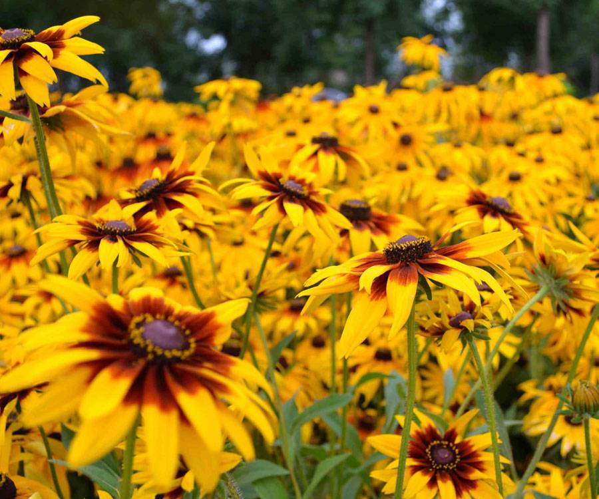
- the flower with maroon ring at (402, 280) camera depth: 39.0 cm
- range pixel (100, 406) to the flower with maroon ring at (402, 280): 13.7 cm
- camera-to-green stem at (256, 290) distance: 52.2 cm
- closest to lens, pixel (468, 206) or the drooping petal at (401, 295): The drooping petal at (401, 295)
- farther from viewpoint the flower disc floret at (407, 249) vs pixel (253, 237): Pixel (253, 237)
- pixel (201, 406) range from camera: 31.8 cm
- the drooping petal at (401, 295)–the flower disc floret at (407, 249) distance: 3.8 cm
